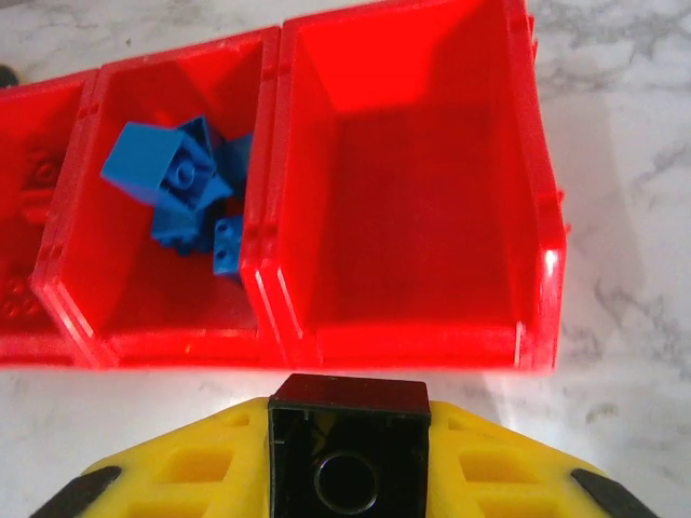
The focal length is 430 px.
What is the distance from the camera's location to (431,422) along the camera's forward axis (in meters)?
0.079

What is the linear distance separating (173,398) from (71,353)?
0.063 m

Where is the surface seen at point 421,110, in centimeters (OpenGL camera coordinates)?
(4.9, 9.7, -27.2)

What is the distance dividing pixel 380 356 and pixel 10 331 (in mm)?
231

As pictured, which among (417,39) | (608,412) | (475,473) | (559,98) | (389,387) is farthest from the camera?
(559,98)

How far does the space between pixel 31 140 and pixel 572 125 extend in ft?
1.207

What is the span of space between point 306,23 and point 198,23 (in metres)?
0.205

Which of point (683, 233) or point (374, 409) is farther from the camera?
point (683, 233)

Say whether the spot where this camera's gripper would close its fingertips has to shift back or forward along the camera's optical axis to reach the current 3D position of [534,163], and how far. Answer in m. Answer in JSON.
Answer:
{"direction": "forward", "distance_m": 0.071}

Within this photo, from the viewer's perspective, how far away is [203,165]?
0.229 meters

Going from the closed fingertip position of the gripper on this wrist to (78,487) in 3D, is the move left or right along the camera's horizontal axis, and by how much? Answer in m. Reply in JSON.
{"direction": "left", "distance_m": 0.037}

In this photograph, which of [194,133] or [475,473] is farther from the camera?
[194,133]

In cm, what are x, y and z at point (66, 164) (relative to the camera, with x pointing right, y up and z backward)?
(-15.9, 5.6, -23.9)

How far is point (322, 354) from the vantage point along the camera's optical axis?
20.5cm

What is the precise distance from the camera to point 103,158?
9.57 inches

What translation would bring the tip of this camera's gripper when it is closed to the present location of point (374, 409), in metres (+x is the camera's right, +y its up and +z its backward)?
(0.005, 0.009, 0.014)

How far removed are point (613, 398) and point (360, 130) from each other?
0.209 meters

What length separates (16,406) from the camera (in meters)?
0.294

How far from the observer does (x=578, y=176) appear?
0.774 ft

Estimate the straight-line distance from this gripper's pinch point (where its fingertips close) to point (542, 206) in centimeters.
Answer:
11.2

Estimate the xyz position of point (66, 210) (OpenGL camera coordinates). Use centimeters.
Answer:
(-14.9, 2.8, -22.5)

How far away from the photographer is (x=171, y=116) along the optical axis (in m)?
0.286

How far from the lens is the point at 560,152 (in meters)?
0.243

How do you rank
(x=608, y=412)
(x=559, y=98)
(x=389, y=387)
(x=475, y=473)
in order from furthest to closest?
(x=559, y=98), (x=608, y=412), (x=389, y=387), (x=475, y=473)

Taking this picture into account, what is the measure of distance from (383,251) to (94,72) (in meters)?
0.208

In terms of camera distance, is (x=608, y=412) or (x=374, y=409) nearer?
(x=374, y=409)

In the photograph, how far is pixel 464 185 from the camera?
25.0 centimetres
